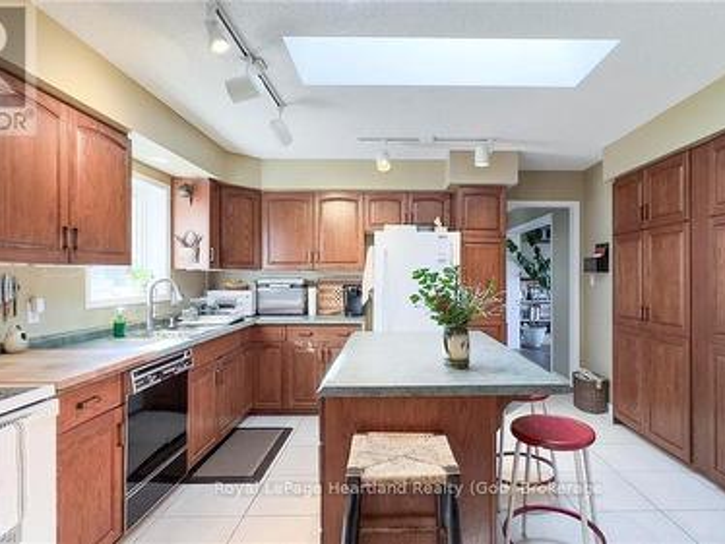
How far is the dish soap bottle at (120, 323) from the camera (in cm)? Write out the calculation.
Edge pixels: (120, 308), (118, 338)
Real size ≈ 19.6 cm
Size in the image = √((120 − 118)² + (338 − 308)²) = 30 px
Focal length ≈ 470 px
Depth = focal length × real size ÷ size in the image = 470 × 19.6 ÷ 30 = 307.1 cm
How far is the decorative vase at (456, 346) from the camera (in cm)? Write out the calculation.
Edge pixels: (456, 327), (457, 368)
Real size ≈ 17.9 cm
Size in the image = √((457 − 456)² + (368 − 327)²) = 41 px
Depth = focal length × real size ÷ size in the image = 470 × 17.9 ÷ 41 = 205.2 cm
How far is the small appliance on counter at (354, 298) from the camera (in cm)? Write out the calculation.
Edge pixels: (352, 283), (354, 317)
Real size ≈ 34.2 cm
Size in the image = √((354 − 352)² + (317 − 283)²) = 34 px
Depth = focal length × real size ÷ size in the image = 470 × 34.2 ÷ 34 = 472.8 cm
